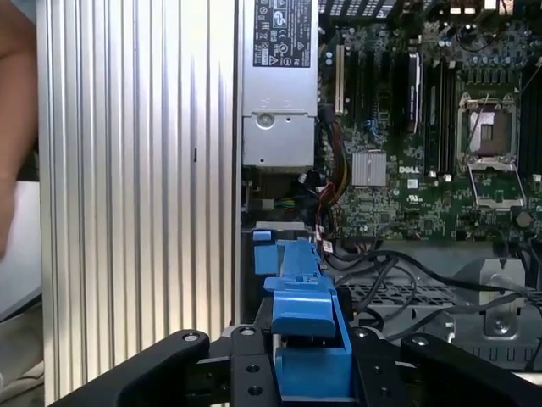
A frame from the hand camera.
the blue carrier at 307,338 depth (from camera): 0.114m
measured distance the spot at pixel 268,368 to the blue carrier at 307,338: 0.025m
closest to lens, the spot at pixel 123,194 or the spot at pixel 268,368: the spot at pixel 268,368
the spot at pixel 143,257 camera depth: 0.452m
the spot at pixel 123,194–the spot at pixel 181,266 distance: 0.126m
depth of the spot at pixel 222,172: 0.455m
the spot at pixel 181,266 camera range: 0.454m
